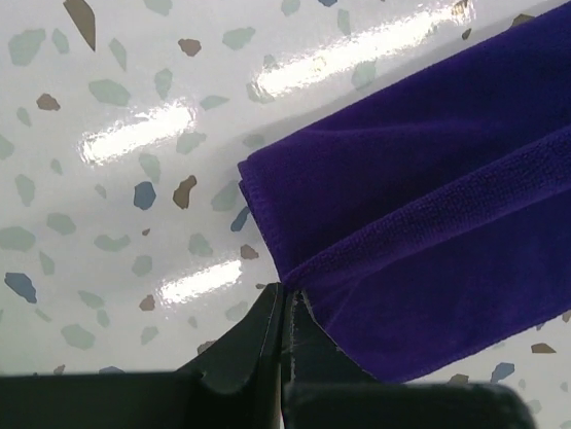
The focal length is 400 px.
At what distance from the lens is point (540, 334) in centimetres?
25.0

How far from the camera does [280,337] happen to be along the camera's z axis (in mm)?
94

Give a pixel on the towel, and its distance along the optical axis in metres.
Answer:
(465, 202), 0.148 metres

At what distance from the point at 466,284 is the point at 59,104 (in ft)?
0.808

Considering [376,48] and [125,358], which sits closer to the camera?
[376,48]

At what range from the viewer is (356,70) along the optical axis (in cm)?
21.3

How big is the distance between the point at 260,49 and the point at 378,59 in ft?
0.203

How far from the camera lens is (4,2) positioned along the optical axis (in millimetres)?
202

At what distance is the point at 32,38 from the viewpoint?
0.206 metres

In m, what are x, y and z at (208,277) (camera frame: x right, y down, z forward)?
(-0.045, 0.037, 0.235)

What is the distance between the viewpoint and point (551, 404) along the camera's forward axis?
0.262 metres

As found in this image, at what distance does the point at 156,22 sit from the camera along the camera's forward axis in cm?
20.6

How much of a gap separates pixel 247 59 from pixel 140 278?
0.135m

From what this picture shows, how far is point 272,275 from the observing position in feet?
0.773

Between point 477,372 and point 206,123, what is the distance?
231 millimetres

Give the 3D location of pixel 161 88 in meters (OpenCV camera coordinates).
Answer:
(-0.064, -0.065, 0.212)

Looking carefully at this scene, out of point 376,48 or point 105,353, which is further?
point 105,353
